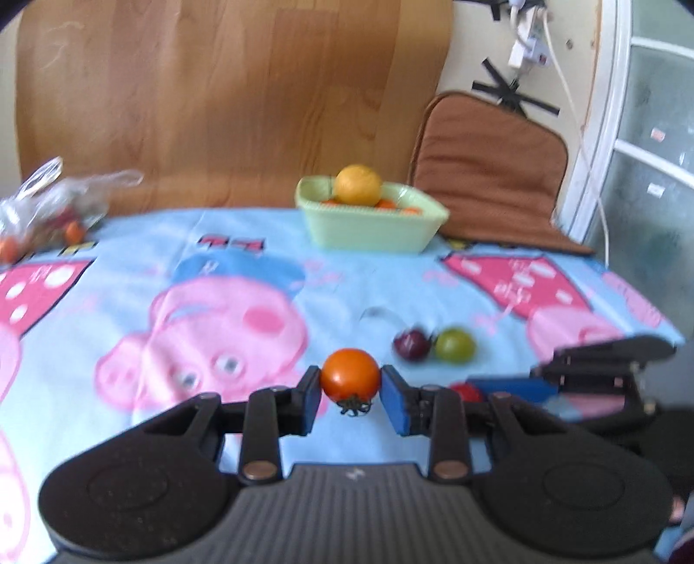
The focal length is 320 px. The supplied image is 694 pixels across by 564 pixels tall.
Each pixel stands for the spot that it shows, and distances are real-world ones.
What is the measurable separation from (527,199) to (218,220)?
1.946 ft

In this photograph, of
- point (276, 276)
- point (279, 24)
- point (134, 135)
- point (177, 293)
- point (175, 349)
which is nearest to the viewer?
point (175, 349)

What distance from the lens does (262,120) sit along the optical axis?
1.396ft

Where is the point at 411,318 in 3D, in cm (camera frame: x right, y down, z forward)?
(4.7, 1.7, 27.0)

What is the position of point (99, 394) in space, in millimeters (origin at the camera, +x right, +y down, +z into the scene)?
(-166, 62, 155)

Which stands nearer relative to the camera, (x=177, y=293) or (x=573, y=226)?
(x=177, y=293)

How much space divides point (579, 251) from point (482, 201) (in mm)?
212

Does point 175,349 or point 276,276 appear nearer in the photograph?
point 175,349

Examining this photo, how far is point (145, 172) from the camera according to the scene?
1.380ft

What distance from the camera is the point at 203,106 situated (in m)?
0.39

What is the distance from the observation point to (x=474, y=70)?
1.451ft

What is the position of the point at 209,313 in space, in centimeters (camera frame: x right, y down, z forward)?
(-11.6, 1.2, 24.0)

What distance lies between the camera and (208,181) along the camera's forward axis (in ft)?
1.51

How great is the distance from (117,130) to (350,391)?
54.1 cm

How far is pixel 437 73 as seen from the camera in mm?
421

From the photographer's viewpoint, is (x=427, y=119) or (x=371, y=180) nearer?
(x=371, y=180)

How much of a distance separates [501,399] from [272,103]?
0.49m

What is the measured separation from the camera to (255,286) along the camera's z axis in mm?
279

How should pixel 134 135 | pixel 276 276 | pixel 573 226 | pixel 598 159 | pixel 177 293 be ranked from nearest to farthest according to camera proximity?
pixel 177 293
pixel 276 276
pixel 134 135
pixel 598 159
pixel 573 226

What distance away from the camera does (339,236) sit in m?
0.34

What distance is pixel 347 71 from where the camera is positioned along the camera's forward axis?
39.9 cm

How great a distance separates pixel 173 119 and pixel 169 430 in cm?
49.7

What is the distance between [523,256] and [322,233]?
0.979 ft
